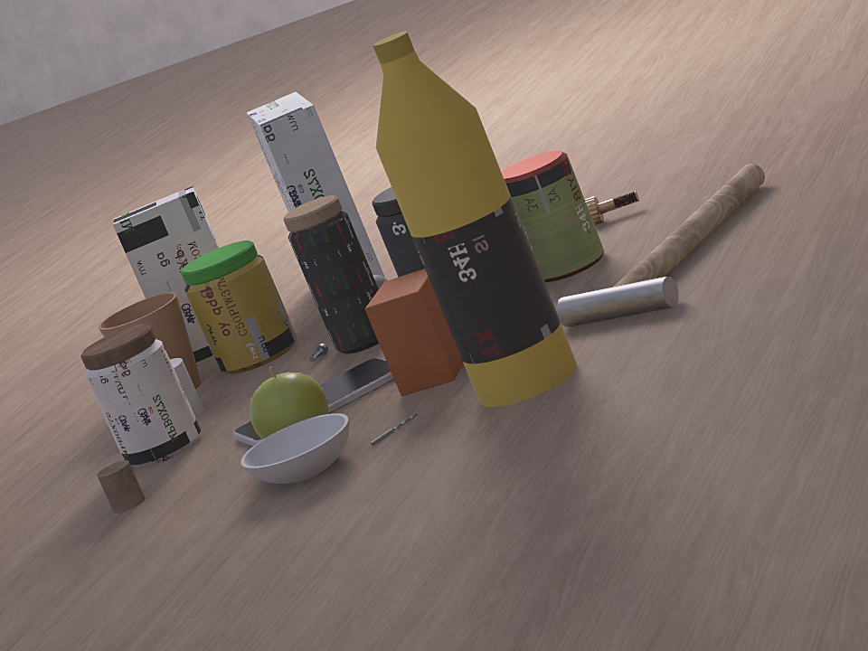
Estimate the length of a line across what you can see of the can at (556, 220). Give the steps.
Physical span ≈ 12.2 cm
Opposite edges: (531, 156), (577, 272)
Span in the image = √((577 − 531)² + (272 − 156)²) = 125 px
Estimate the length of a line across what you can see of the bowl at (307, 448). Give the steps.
Physical span ≈ 8.8 cm
Opposite edges: (249, 472), (348, 432)
Span in the image = √((348 − 249)² + (472 − 432)²) = 107 px
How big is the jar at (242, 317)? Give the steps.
Physical span ≈ 12.8 cm
Opposite edges: (214, 251), (262, 364)
Span in the image = √((262 − 214)² + (364 − 251)²) = 123 px
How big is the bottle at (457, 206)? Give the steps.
Physical span ≈ 31.5 cm
Opposite edges: (389, 36), (533, 396)
Span in the image = √((533 − 389)² + (396 − 36)²) = 388 px
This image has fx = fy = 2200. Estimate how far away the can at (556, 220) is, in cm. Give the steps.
Distance = focal length × physical span / span in the image = 2200 × 12.2 / 125 = 214.7 cm
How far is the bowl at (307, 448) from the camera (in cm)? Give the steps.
Distance = focal length × physical span / span in the image = 2200 × 8.8 / 107 = 180.9 cm
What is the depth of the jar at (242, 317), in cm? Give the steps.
Distance = focal length × physical span / span in the image = 2200 × 12.8 / 123 = 228.9 cm
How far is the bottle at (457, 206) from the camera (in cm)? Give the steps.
Distance = focal length × physical span / span in the image = 2200 × 31.5 / 388 = 178.6 cm
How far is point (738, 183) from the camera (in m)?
2.110
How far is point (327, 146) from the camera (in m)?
2.328
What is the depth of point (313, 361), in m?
2.174
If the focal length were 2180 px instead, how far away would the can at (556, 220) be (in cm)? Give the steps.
Distance = focal length × physical span / span in the image = 2180 × 12.2 / 125 = 212.8 cm
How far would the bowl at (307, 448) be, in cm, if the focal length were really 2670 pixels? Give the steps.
Distance = focal length × physical span / span in the image = 2670 × 8.8 / 107 = 219.6 cm
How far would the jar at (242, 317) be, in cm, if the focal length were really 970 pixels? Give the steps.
Distance = focal length × physical span / span in the image = 970 × 12.8 / 123 = 100.9 cm
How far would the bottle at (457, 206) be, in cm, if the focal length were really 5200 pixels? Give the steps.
Distance = focal length × physical span / span in the image = 5200 × 31.5 / 388 = 422.2 cm
